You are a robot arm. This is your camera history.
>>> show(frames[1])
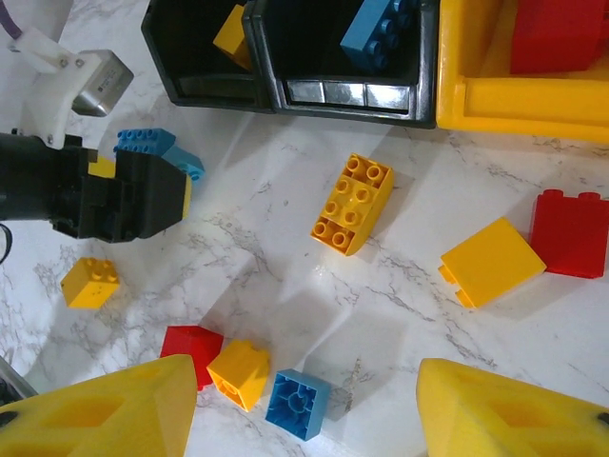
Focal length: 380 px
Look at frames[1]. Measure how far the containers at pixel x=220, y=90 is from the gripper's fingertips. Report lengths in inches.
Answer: About 10.6 in from the containers at pixel x=220, y=90.
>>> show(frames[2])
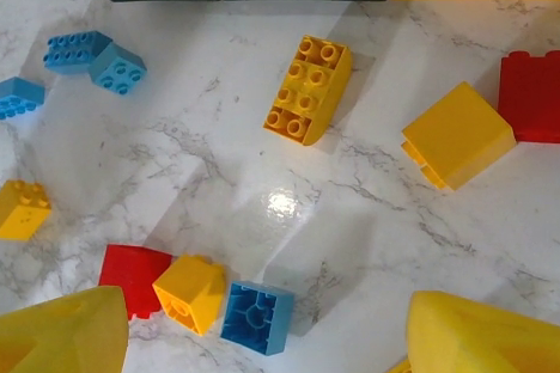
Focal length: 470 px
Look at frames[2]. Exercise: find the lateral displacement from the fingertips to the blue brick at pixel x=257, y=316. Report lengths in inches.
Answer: About 0.2 in left.
